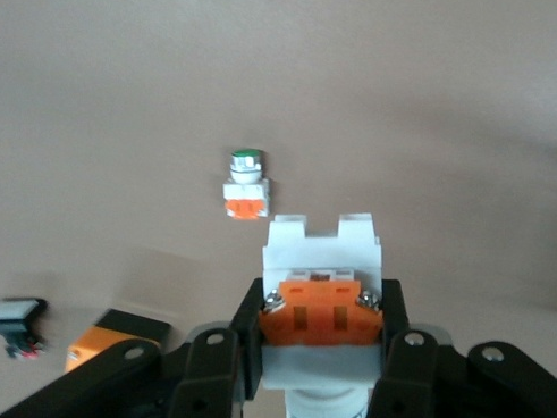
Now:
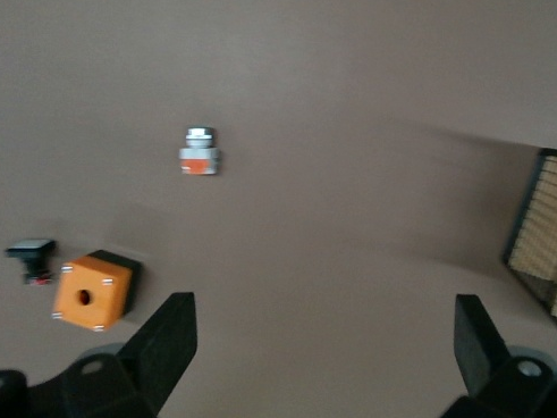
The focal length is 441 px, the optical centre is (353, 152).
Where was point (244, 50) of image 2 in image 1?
[304, 41]
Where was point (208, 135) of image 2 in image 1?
[257, 165]
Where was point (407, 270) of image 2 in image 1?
[518, 324]
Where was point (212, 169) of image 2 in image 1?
[265, 211]
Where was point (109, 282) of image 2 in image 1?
hidden
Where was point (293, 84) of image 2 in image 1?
[376, 90]
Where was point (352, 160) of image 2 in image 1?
[455, 192]
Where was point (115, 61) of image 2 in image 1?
[110, 56]
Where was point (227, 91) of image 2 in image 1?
[280, 99]
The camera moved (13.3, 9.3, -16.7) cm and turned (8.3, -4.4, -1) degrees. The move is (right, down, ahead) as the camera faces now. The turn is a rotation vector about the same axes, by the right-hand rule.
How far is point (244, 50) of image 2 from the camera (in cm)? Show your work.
Match in image 1: (304, 41)
Lens distortion: small
Corrected for the turn = (304, 41) rotated by (-8.3, 4.4, 1) degrees = (340, 107)
Parallax in x = 340 - 244 = 96 px
Pixels from centre = 340 - 353 = -13 px
Depth = (focal length × move right - pixels from centre × move ahead) / parallax = (441 × 13.3 - (-13) × (-16.7)) / 96 = (5865.3 - 217.1) / 96 = 5648.2 / 96 = 58.8 cm
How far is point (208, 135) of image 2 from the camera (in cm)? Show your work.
Match in image 1: (257, 165)
Lens distortion: small
Corrected for the turn = (257, 165) rotated by (-8.3, 4.4, 1) degrees = (290, 228)
Parallax in y = 228 - 135 = 93 px
Pixels from centre = 228 - 152 = 76 px
Depth = (focal length × move down - pixels from centre × move ahead) / parallax = (441 × 9.3 - 76 × (-16.7)) / 93 = (4101.3 - (-1269.2)) / 93 = 5370.5 / 93 = 57.7 cm
